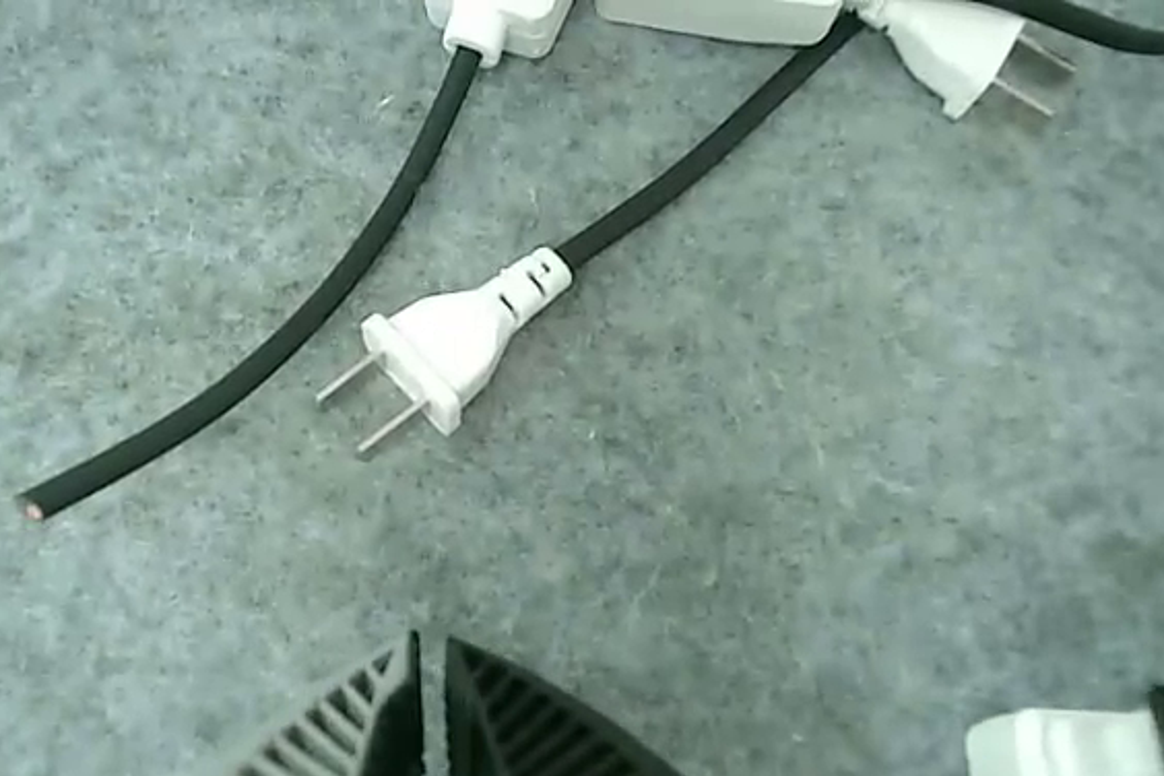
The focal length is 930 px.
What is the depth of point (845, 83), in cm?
20.1
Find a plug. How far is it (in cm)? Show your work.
Location: (440, 349)
Opposite edges: (402, 310), (489, 379)
Apparent size = √((489 − 402)² + (379 − 310)²) = 111 px
Real size ≈ 2.0 cm
Distance = focal length × real size / apparent size = 930 × 2.0 / 111 = 16.8 cm
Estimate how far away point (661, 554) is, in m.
0.172
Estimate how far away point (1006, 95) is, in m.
0.203
